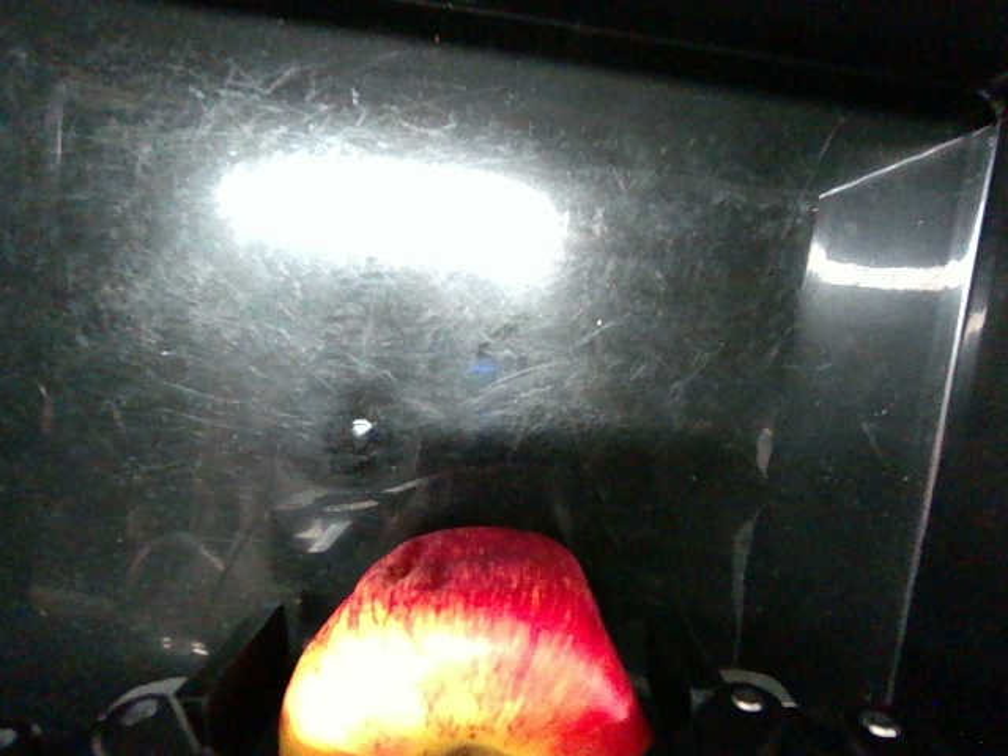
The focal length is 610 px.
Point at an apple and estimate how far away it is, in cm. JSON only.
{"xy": [466, 646], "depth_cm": 10.0}
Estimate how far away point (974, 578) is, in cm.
14.5
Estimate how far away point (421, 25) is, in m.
0.148
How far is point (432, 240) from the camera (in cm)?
15.3
